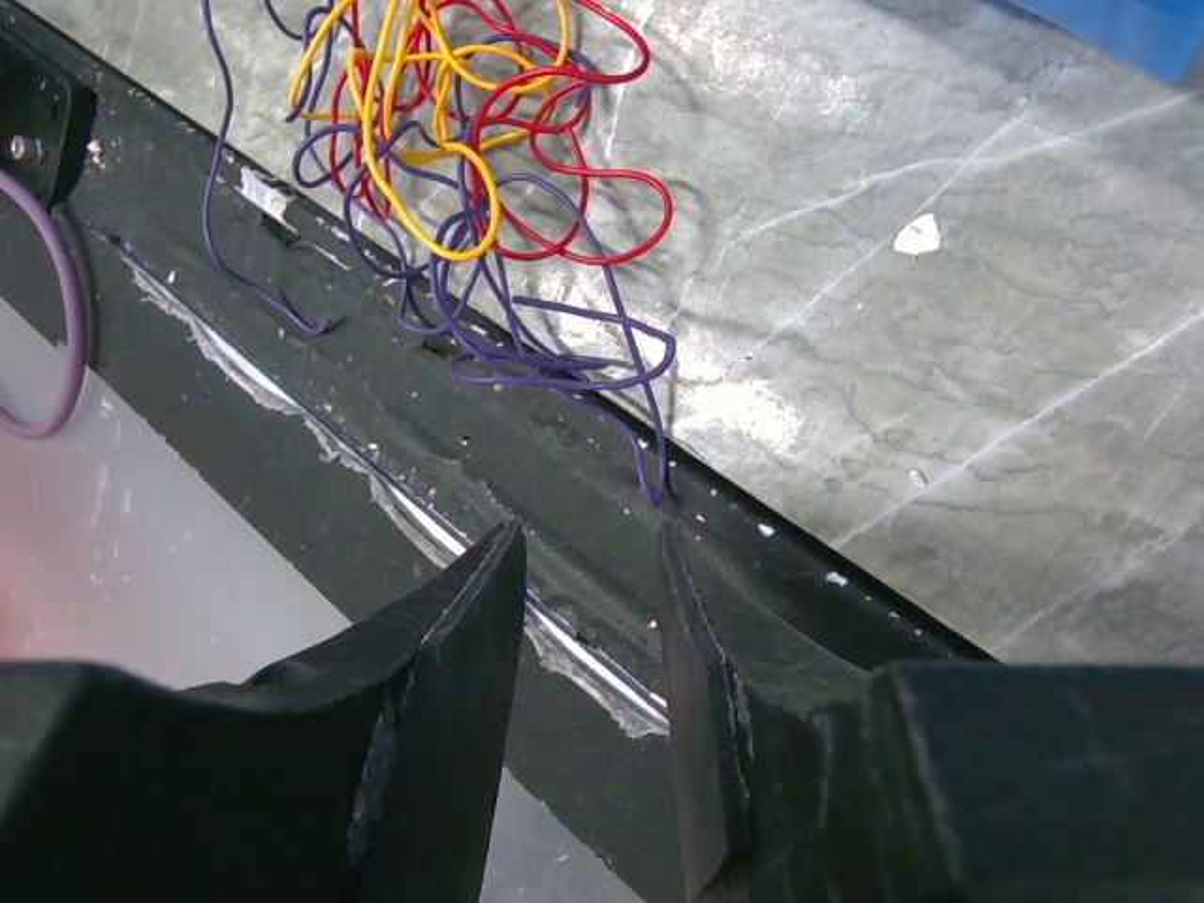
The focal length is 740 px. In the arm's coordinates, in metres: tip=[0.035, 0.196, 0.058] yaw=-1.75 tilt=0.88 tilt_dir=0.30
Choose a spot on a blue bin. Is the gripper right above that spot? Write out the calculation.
Blue bin: pixel (1156, 36)
Going straight down, the gripper lands at: (699, 495)
Gap right in the image ~ 0.089 m
Gap up in the image ~ 0.085 m
Image right, in the arm's axes = (cos(yaw), sin(yaw)) = (cos(-1.75), sin(-1.75)) = (-0.178, -0.984)
Image up, in the arm's axes = (-sin(yaw), cos(yaw)) = (0.984, -0.178)
Move = gap right * image right + gap up * image up = 0.089 * (-0.178, -0.984) + 0.085 * (0.984, -0.178) = (0.068, -0.103) m
New position = tip + move = (0.035, 0.196) + (0.068, -0.103) = (0.103, 0.093) m
Length of the move = sqrt(0.068**2 + (-0.103)**2) = 0.123 m
Lined up (within 0.02 m)? 0.123 >= 0.02, so no
